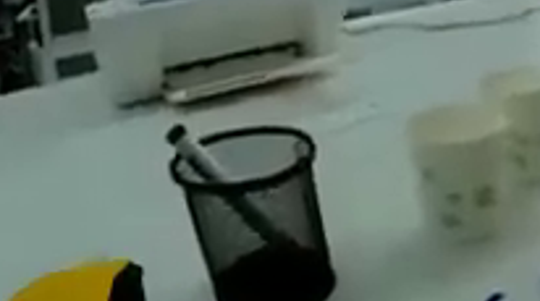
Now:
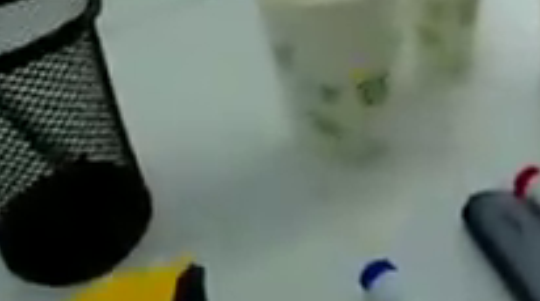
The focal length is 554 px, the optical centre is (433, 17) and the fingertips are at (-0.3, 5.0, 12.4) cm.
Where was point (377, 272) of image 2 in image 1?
out of view
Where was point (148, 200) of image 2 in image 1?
[332, 270]
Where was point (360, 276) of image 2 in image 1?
out of view
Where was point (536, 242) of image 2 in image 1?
out of view
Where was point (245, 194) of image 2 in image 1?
[399, 265]
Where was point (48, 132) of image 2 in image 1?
[276, 229]
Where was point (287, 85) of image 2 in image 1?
[425, 193]
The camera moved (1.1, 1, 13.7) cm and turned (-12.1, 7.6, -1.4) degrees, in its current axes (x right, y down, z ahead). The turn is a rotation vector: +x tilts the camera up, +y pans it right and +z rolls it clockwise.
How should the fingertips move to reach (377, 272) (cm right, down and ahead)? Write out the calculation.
In image 1: out of view, so can't triangulate
Depth by eye: about 17.1 cm
Right of the camera: about -1.9 cm
Down from the camera: about 8.6 cm
From the fingertips = (right, down, depth) - fingertips = (-1.9, 8.6, 17.1) - (-0.3, 5.0, 12.4) = (-1.6, 3.6, 4.7) cm
Would closing now pinch that exact spot? no
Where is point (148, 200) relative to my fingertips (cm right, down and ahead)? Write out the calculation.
In image 1: (332, 270)
Lens distortion: too large to triangulate
Depth by eye: about 20.8 cm
Right of the camera: about -12.4 cm
Down from the camera: about 7.9 cm
From the fingertips = (right, down, depth) - fingertips = (-12.4, 7.9, 20.8) - (-0.3, 5.0, 12.4) = (-12.1, 2.9, 8.4) cm
Would closing now pinch that exact spot? no
